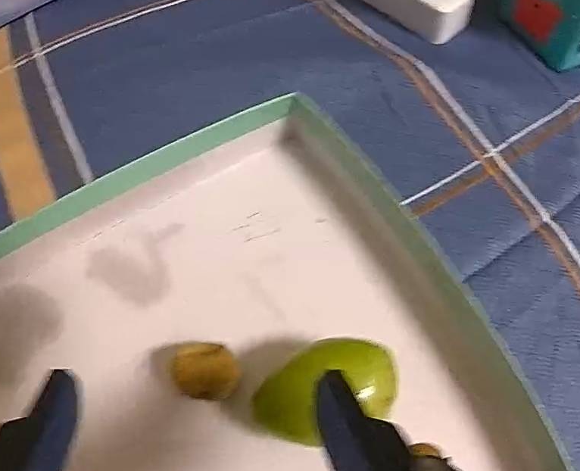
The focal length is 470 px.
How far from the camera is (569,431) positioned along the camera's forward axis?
0.569ft

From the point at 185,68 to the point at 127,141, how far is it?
2.54 inches

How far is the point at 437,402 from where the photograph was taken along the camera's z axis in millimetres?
180

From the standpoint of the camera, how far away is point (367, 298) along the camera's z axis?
0.20m

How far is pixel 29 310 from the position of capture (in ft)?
0.63

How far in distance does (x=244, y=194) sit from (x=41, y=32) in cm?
22.6

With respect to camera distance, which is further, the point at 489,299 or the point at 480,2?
the point at 480,2

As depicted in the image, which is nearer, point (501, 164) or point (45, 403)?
point (45, 403)

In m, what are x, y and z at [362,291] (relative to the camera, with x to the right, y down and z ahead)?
(0.032, 0.024, 0.203)

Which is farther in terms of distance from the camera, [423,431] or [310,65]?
[310,65]

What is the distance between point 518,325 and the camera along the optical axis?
0.20m

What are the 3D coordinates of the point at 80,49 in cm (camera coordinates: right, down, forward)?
(-13.9, -13.2, 27.9)

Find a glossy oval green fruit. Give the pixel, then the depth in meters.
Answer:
(294, 393), 0.152 meters

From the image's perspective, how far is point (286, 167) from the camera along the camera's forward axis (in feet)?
0.77

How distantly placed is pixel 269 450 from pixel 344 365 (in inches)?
1.97

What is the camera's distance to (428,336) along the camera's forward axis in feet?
0.63

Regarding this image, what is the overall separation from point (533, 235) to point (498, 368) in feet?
0.29

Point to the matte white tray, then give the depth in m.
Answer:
(271, 163), 0.234 m

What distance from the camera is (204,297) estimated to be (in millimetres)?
199
